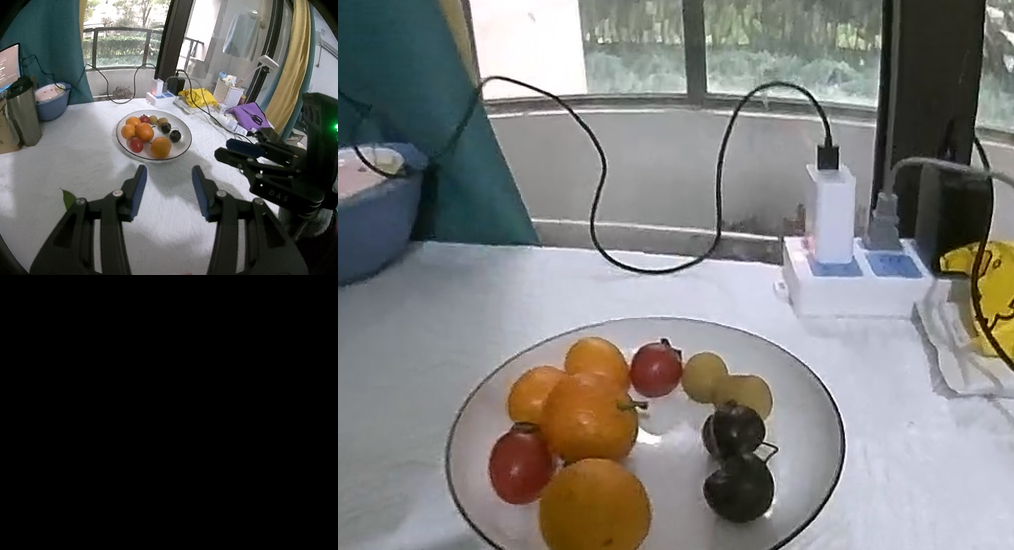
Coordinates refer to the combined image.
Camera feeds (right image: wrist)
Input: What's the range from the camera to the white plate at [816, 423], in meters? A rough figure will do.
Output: 0.28m, roughly.
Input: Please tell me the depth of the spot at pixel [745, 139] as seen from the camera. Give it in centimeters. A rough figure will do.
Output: 185cm.
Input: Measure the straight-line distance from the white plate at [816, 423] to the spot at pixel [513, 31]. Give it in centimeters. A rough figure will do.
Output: Roughly 199cm.
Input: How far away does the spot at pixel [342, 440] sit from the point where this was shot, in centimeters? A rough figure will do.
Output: 31cm or so.
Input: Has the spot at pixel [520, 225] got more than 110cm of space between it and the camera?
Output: no
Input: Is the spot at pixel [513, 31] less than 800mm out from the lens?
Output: no
